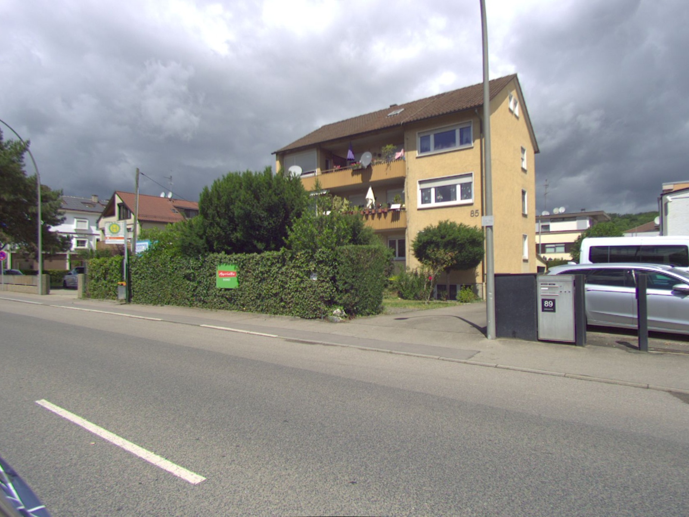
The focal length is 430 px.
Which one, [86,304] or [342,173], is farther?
[342,173]

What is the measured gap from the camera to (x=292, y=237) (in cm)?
1463

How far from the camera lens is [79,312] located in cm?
1537

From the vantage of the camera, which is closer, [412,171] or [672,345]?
[672,345]

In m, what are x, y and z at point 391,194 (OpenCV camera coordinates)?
(2.83, -3.78, 25.89)

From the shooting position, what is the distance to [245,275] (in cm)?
1379

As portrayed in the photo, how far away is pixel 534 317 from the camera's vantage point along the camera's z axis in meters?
8.45

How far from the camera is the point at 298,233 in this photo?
491 inches

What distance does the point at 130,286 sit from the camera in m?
18.3

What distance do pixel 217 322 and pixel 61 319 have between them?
4.80 m

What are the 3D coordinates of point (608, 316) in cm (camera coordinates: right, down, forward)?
(557, 117, 911)

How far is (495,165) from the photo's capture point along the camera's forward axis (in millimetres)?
22093

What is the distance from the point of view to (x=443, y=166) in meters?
22.4

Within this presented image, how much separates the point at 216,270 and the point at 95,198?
65351mm

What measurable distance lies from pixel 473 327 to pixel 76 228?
222 feet

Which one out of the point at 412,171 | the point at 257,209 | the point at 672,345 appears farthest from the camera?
the point at 412,171

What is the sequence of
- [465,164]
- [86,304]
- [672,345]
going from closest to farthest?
[672,345]
[86,304]
[465,164]

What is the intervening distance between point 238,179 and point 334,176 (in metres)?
12.6

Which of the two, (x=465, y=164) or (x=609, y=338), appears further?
(x=465, y=164)

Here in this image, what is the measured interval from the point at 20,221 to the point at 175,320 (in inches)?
1194

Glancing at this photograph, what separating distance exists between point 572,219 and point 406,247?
39.6 metres

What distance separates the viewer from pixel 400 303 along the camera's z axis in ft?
57.1

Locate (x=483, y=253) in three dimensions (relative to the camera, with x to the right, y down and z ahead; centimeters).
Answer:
(631, -24, 1957)
